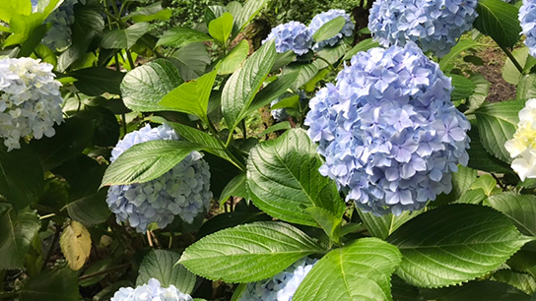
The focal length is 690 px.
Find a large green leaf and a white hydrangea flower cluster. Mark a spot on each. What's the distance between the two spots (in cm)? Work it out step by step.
Large green leaf: at (248, 252), depth ≈ 74.4 cm
White hydrangea flower cluster: at (7, 101), depth ≈ 89.8 cm
Offset across the image ≈ 35.6 cm
Depth offset = 89.8 - 74.4 = 15.4 cm
Distance = sqrt(offset across the image^2 + depth offset^2) = sqrt(35.6^2 + 15.4^2) = 38.8 cm
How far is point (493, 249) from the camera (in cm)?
66.6
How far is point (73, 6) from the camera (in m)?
1.111
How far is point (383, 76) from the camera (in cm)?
70.0
